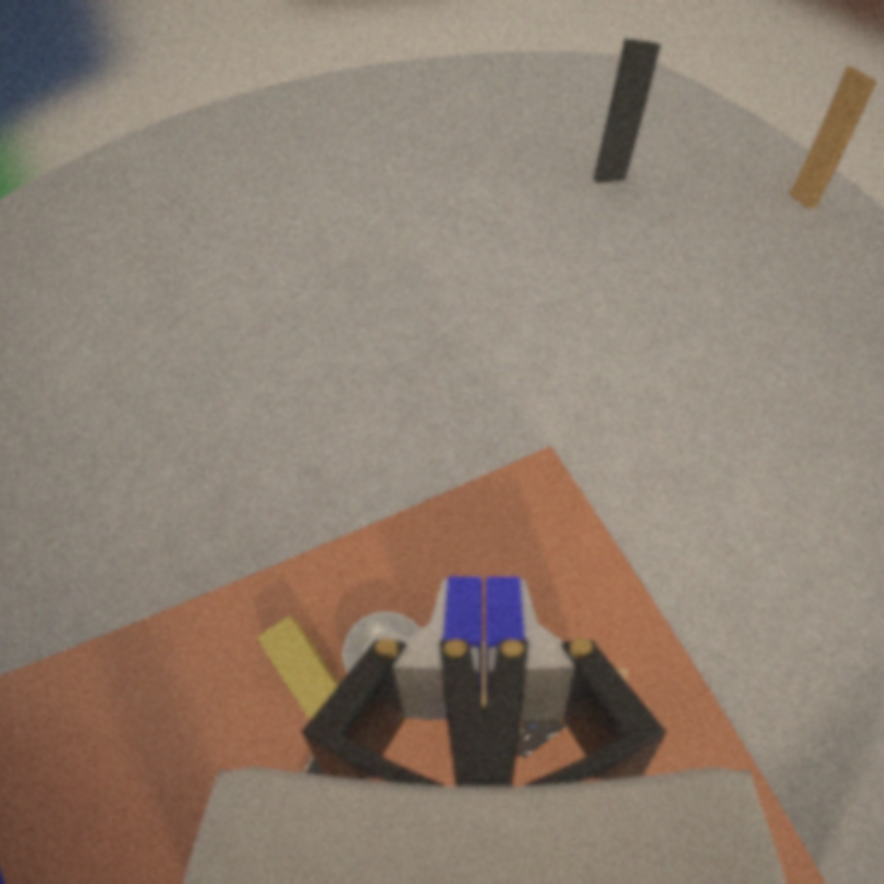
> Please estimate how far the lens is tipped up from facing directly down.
32 degrees
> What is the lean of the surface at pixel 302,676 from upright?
90 degrees
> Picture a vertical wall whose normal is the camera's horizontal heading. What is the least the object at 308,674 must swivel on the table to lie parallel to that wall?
53 degrees
